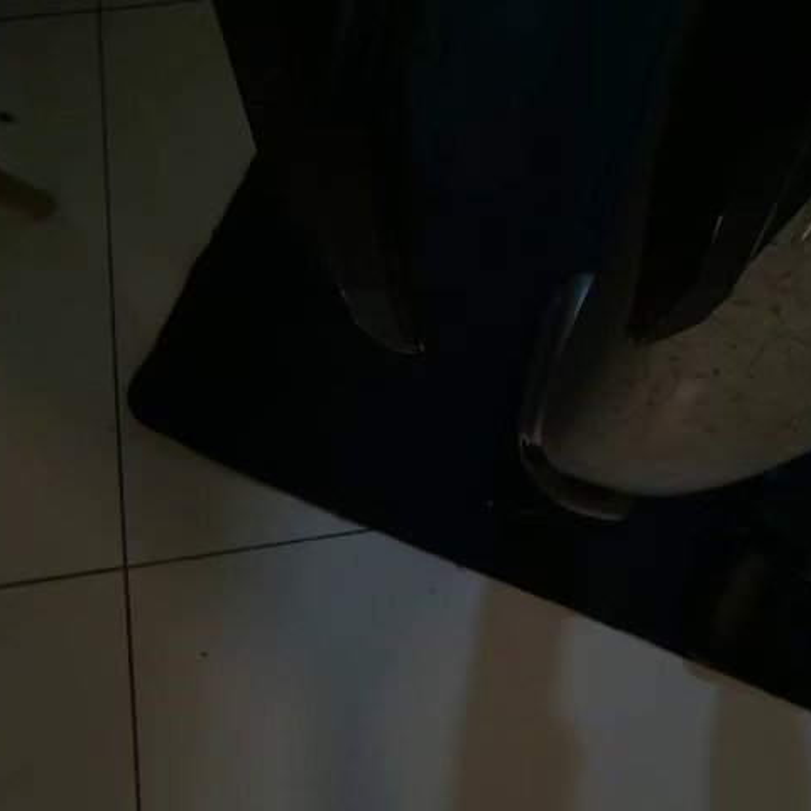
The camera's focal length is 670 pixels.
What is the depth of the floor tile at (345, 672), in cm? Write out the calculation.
Physical size ≈ 49.4 cm
Opposite edges: (137, 672), (710, 672)
Size in the image = 710 - 137 = 573 px
Depth = focal length * physical size / size in the image = 670 * 49.4 / 573 = 57.8 cm
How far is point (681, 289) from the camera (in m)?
0.086
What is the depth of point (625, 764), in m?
0.553
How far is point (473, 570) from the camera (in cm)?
60.5
